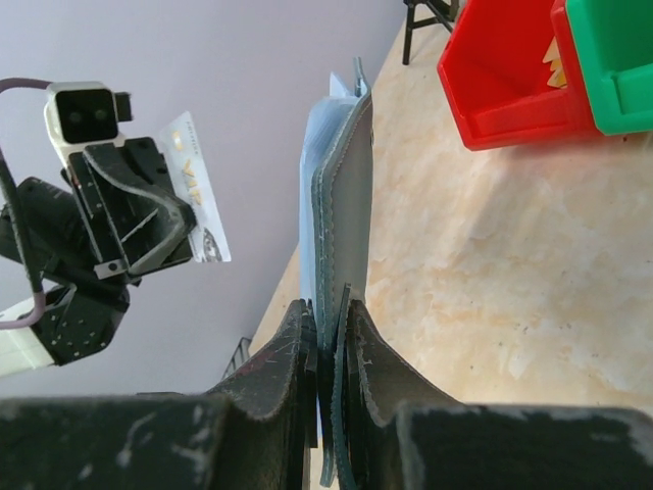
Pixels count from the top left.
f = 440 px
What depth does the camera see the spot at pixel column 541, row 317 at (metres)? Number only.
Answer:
0.243
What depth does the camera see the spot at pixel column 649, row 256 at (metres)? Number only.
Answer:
0.201
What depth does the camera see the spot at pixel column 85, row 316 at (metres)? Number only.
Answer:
0.400
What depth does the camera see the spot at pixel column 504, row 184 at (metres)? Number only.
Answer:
0.321
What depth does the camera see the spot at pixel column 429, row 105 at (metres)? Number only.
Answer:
0.505
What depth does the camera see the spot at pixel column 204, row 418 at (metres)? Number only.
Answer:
0.033
